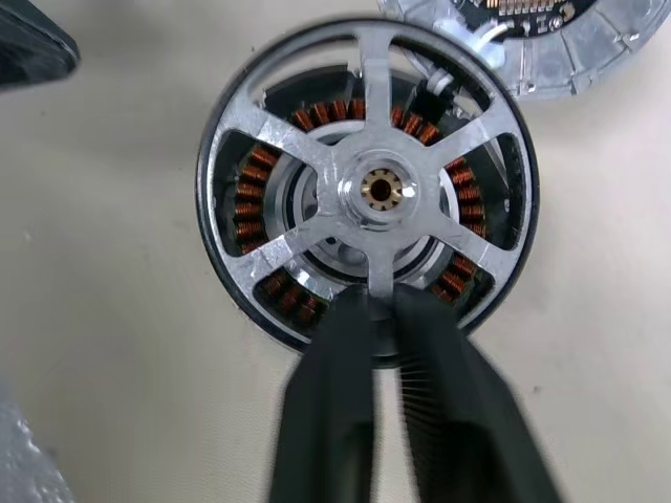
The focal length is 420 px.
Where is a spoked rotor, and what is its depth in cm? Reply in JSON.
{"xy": [343, 168], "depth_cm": 8.9}
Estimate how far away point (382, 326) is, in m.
0.09
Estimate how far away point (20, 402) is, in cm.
12.2
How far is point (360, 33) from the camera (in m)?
0.09
